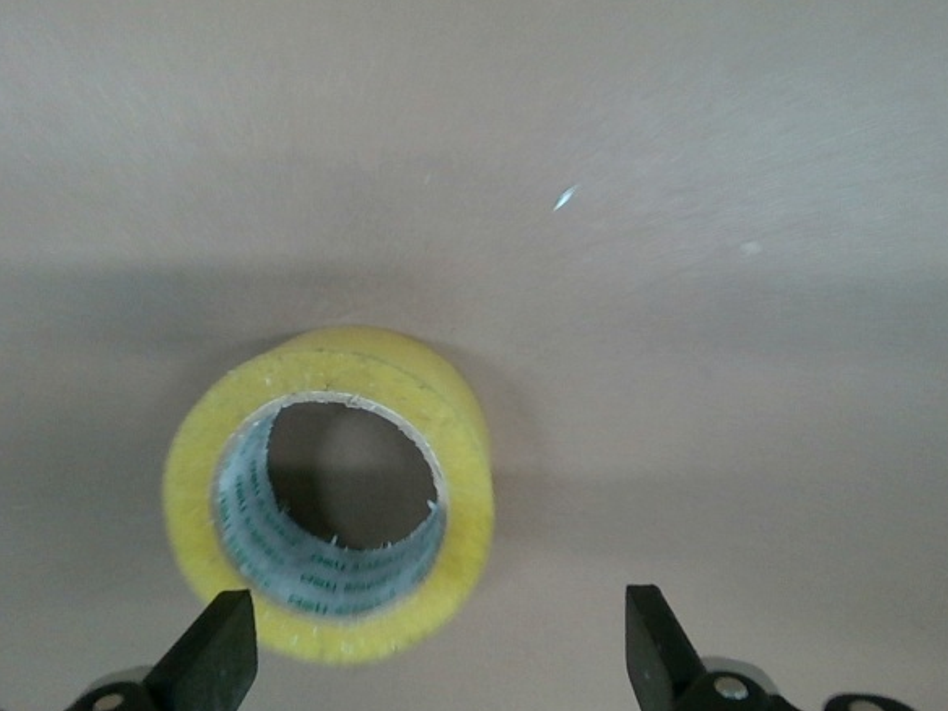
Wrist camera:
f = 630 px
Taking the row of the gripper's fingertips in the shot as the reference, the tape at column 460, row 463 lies above it.
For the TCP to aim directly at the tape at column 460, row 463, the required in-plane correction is 0.2 in to the right and 1.2 in up.
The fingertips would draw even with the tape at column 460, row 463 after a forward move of 0.9 in.
